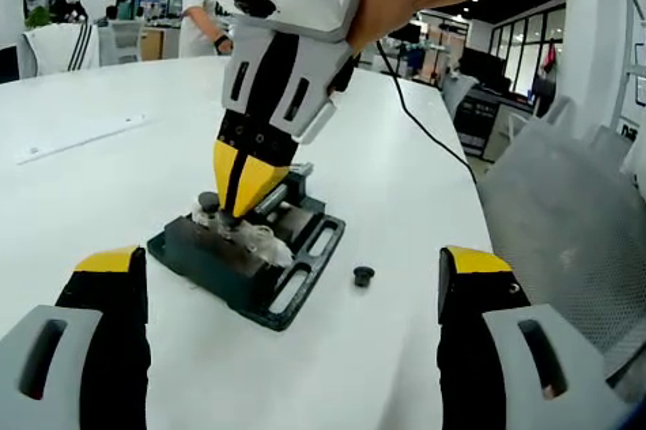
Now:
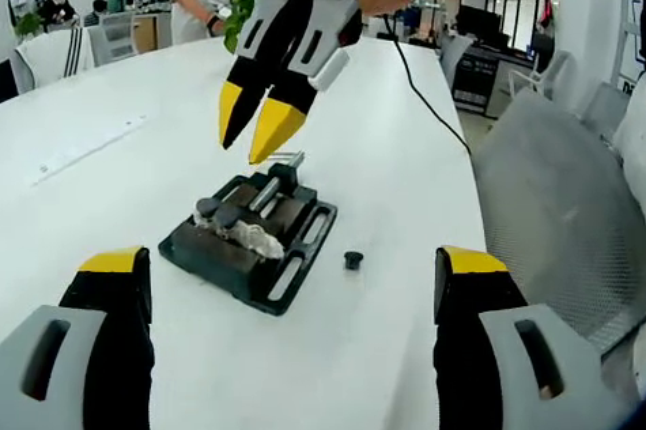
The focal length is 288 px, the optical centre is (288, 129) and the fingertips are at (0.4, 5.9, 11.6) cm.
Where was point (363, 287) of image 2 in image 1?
[370, 303]
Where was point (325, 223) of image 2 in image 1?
[333, 237]
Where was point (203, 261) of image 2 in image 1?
[197, 263]
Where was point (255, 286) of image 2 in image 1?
[254, 295]
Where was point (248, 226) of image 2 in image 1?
[254, 227]
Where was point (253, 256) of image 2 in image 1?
[258, 260]
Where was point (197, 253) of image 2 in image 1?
[193, 253]
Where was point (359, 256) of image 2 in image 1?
[371, 272]
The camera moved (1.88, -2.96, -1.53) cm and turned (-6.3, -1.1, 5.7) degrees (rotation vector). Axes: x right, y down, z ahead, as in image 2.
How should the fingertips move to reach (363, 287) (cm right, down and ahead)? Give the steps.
Match in image 1: (370, 303)
Lens distortion: too large to triangulate
Estimated depth ≈ 23.6 cm
Right of the camera ≈ 7.1 cm
Down from the camera ≈ 14.9 cm
From the fingertips = (right, down, depth) − fingertips = (7.1, 14.9, 23.6) − (0.4, 5.9, 11.6) = (6.7, 9.0, 12.0) cm
Would closing now pinch that exact spot? no
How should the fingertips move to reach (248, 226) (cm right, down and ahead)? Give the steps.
Match in image 1: (254, 227)
Lens distortion: small
With the camera's turn undone = (254, 227) rotated by (6.3, 1.1, -5.7) degrees = (269, 195)
Parallax in y = 195 − 226 = -31 px
Pixels from centre = 195 − 129 = 66 px
Depth = (focal length × move down − pixels from centre × move ahead) / parallax = (288 × (-2.96) − 66 × (-1.53)) / (-31) = (-852.48 − (-100.98)) / (-31) = -751.5 / (-31) = 24.2 cm
Right of the camera ≈ -3.5 cm
Down from the camera ≈ 8.6 cm
From the fingertips = (right, down, depth) − fingertips = (-3.5, 8.6, 24.2) − (0.4, 5.9, 11.6) = (-3.9, 2.7, 12.6) cm
Would closing now pinch that exact spot? no
